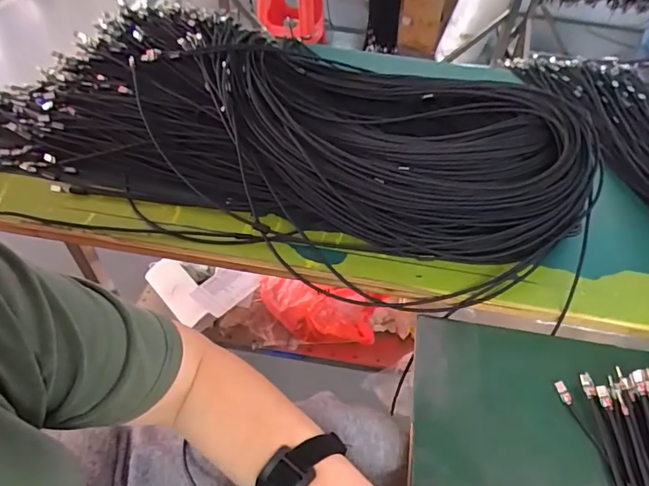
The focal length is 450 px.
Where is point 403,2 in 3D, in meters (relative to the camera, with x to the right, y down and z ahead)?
(0.414, -1.242, 2.388)

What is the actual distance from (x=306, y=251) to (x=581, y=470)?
14.18 inches

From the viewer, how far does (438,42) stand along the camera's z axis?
244.9cm

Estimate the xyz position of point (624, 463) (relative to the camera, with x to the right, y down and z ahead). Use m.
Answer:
(0.274, 0.201, 0.387)

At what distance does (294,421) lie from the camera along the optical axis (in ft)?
1.20

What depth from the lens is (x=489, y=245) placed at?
20.01 inches

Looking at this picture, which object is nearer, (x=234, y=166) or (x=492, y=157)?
(x=492, y=157)

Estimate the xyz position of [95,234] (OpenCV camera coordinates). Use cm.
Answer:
(-26.5, -0.9, 54.9)

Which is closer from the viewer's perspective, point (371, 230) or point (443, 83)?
point (371, 230)

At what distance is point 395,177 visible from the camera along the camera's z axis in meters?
0.52

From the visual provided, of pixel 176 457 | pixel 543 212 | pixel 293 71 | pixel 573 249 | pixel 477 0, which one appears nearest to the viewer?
pixel 176 457

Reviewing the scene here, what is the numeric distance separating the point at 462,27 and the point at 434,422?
2271mm

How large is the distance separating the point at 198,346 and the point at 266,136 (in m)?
0.28

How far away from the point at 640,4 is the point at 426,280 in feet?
7.75

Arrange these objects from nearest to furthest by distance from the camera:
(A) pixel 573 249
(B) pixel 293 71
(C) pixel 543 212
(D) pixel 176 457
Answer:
(D) pixel 176 457 < (C) pixel 543 212 < (A) pixel 573 249 < (B) pixel 293 71

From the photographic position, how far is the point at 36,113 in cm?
62.6

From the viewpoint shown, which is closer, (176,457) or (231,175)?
(176,457)

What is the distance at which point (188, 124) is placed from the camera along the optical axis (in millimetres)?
595

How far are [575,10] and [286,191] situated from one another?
2291mm

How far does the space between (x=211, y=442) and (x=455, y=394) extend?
9.30 inches

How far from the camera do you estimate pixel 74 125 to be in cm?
60.6

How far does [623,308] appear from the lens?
0.50 metres

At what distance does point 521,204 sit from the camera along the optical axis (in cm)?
48.9
